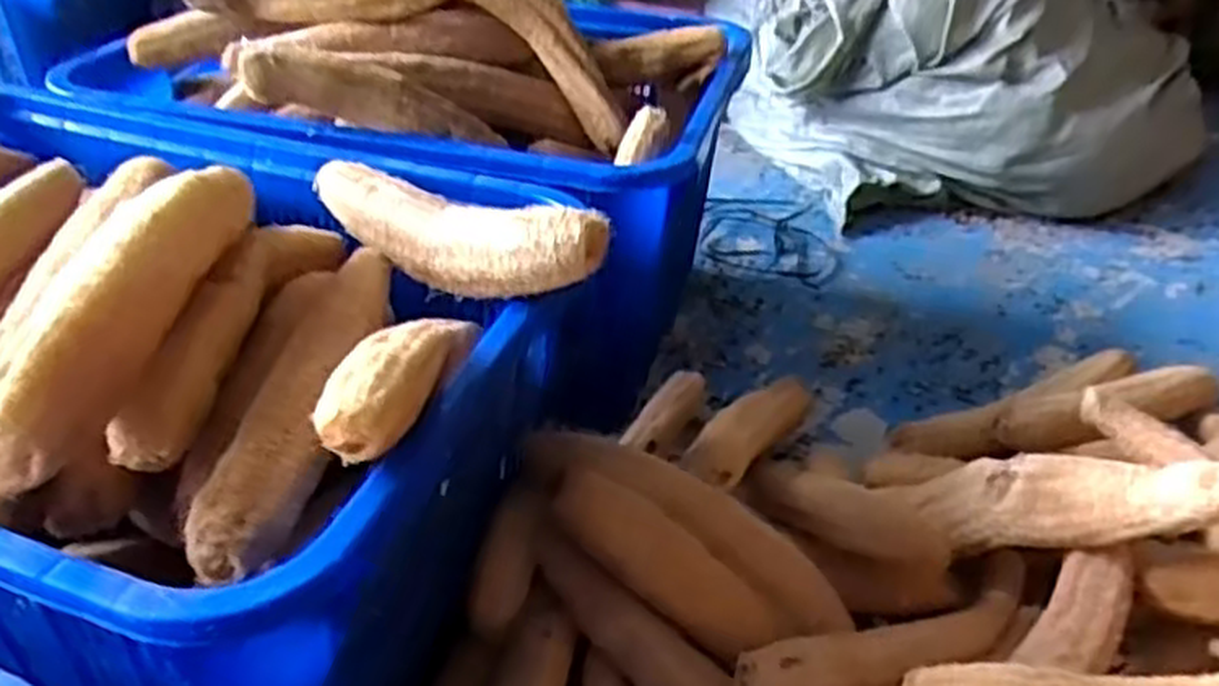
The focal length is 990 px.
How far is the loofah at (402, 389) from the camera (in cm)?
71.0
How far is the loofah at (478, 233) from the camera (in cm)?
85.9
